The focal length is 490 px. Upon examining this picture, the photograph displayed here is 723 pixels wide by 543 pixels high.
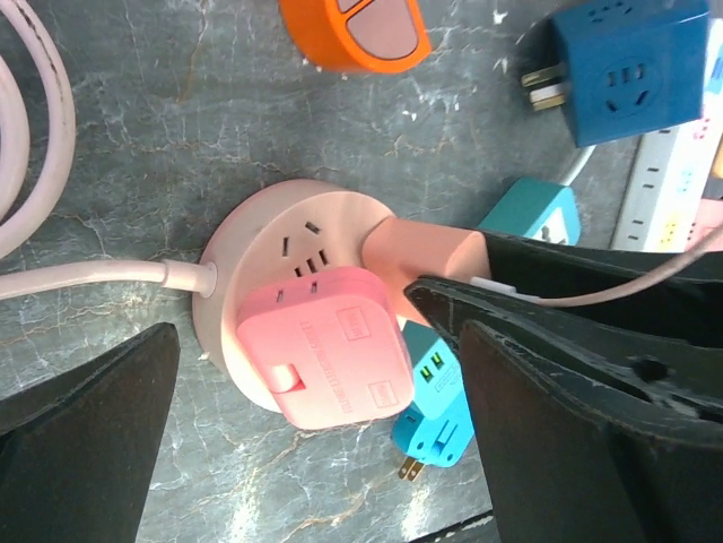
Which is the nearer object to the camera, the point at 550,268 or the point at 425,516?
the point at 550,268

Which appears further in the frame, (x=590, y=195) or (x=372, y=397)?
(x=590, y=195)

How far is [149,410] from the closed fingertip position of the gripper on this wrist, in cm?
5.2

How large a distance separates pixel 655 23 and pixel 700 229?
0.277 meters

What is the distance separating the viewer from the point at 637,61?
9.70 inches

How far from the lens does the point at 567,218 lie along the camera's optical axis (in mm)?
309

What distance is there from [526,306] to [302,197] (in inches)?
3.51

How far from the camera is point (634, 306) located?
0.173 metres

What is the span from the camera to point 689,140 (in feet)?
1.295

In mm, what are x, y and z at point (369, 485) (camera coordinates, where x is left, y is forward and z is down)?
(-5, 316, 138)

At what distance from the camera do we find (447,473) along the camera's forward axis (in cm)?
37.4

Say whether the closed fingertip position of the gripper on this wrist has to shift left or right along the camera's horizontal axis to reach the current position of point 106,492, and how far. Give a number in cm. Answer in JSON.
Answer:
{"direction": "left", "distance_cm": 3.8}

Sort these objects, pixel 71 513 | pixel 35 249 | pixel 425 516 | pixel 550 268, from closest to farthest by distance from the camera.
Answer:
pixel 71 513 → pixel 35 249 → pixel 550 268 → pixel 425 516

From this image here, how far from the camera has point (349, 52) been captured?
0.175 metres

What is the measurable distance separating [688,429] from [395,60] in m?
0.158

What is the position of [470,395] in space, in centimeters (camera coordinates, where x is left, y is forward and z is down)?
(-3.0, 14.0, 3.5)

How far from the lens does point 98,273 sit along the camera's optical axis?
0.502ft

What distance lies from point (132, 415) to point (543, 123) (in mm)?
295

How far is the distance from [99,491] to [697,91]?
298 mm

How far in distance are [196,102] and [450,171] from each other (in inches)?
5.81

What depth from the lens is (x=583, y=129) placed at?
0.272 meters

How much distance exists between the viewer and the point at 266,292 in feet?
0.565

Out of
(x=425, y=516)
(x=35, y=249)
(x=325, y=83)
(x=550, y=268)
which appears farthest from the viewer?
(x=425, y=516)

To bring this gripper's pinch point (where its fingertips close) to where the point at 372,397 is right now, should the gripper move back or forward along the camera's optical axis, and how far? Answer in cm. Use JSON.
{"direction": "forward", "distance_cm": 3.4}

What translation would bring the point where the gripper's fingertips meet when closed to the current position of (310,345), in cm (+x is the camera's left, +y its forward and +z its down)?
(0.4, 2.2, 0.7)

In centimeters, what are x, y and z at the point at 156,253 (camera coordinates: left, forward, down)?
(7.9, 18.2, -0.7)
